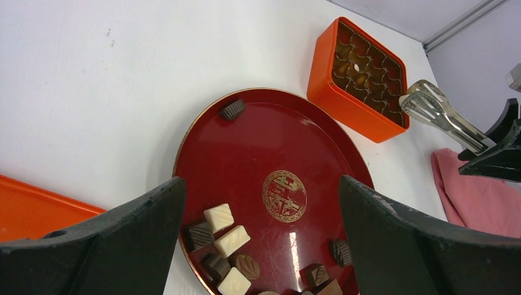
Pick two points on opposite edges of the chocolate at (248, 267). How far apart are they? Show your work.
Real span ≈ 3.5 cm
Edges: (234, 254), (258, 276)
Apparent span = √((258 - 234)² + (276 - 254)²) = 33 px
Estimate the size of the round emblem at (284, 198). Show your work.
Real span ≈ 6.9 cm
Edges: (284, 170), (284, 222)
Apparent span = 222 - 170 = 52 px
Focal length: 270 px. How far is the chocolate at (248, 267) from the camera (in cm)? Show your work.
Depth = focal length × real span / apparent span = 270 × 3.5 / 33 = 28.6 cm
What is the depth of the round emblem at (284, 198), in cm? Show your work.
Depth = focal length × real span / apparent span = 270 × 6.9 / 52 = 35.8 cm
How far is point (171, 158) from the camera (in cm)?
30.2
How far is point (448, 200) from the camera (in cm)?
52.5
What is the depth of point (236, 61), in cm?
40.3
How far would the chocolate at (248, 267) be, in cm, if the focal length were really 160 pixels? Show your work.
Depth = focal length × real span / apparent span = 160 × 3.5 / 33 = 17.0 cm
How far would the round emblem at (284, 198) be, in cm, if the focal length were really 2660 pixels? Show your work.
Depth = focal length × real span / apparent span = 2660 × 6.9 / 52 = 353.0 cm
